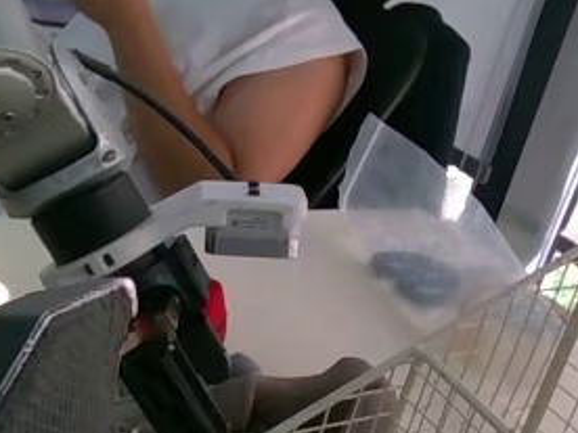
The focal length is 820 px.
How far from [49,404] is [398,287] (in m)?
0.647

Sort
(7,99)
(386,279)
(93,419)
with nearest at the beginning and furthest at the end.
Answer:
1. (93,419)
2. (7,99)
3. (386,279)

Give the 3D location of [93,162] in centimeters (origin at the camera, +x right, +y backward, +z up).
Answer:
(-8.0, -34.5, 2.2)

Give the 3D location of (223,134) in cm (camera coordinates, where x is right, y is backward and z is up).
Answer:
(-7.5, -96.5, 9.3)

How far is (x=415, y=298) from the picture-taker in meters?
0.703

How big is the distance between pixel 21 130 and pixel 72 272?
62 mm

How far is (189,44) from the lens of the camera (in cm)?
100.6

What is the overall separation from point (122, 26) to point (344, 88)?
0.269 metres

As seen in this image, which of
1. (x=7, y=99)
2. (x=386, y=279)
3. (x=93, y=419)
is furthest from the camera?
(x=386, y=279)

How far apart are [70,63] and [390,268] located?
0.438 m

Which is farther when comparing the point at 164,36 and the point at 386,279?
the point at 164,36

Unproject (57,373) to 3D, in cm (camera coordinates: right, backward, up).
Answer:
(-2.2, -8.0, -1.5)

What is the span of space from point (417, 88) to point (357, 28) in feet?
0.369

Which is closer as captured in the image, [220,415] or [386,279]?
[220,415]

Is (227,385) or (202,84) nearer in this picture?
(227,385)

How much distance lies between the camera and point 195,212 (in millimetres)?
365

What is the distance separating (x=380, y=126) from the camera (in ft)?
2.362

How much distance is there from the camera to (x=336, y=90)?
1008 millimetres

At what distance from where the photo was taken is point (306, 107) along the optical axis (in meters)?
0.985

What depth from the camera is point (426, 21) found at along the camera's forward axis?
1040mm

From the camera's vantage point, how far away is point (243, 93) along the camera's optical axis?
97.5 cm

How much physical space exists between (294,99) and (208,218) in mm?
627

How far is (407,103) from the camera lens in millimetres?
1024
